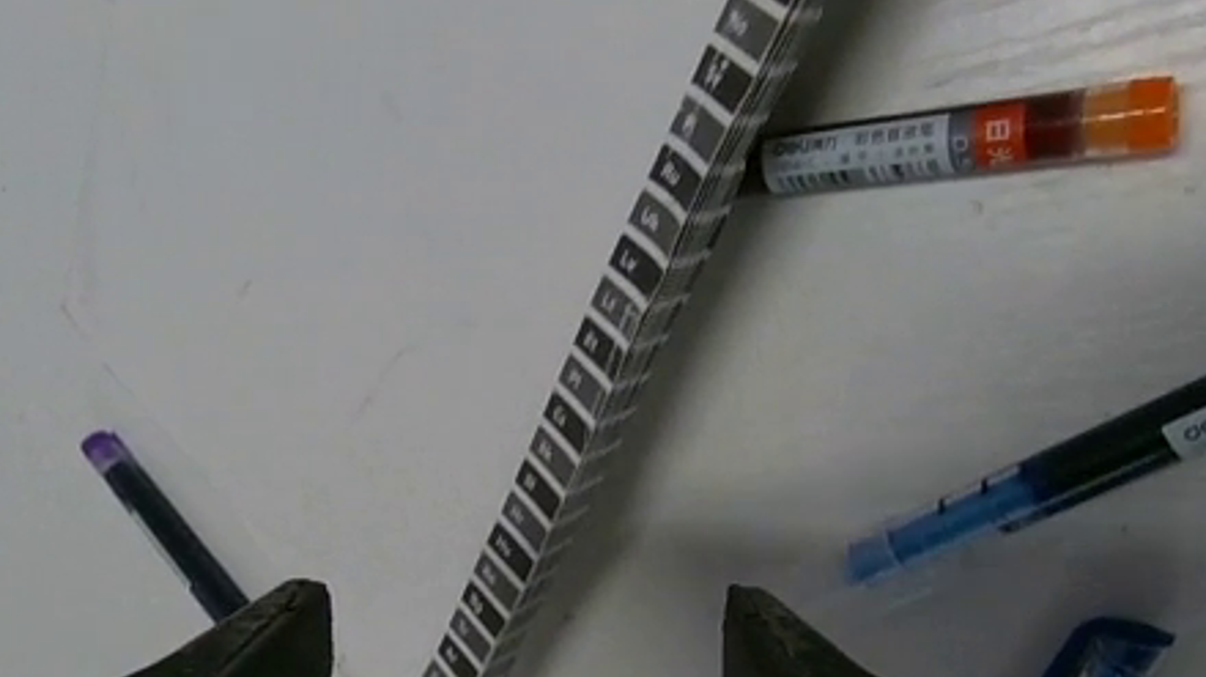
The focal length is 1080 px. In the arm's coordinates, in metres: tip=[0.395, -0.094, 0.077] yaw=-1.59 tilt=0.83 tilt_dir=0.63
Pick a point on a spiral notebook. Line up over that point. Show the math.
Spiral notebook: pixel (505, 39)
Going straight down, the gripper lands at: (733, 501)
Offset right in the picture ≈ -0.040 m
Offset up in the picture ≈ 0.083 m
Picture right, in the arm's axes = (cos(yaw), sin(yaw)) = (cos(-1.59), sin(-1.59)) = (-0.019, -1.000)
Picture up, in the arm's axes = (-sin(yaw), cos(yaw)) = (1.000, -0.019)
Move = offset right × picture right + offset up × picture up = -0.040 × (-0.019, -1.000) + 0.083 × (1.000, -0.019) = (0.084, 0.038) m
Goal = tip + move = (0.395, -0.094) + (0.084, 0.038) = (0.479, -0.056) m
Length of the move = √(0.084² + 0.038²) = 0.092 m
Already lined up (within 0.02 m)? 0.092 ≥ 0.02, so no
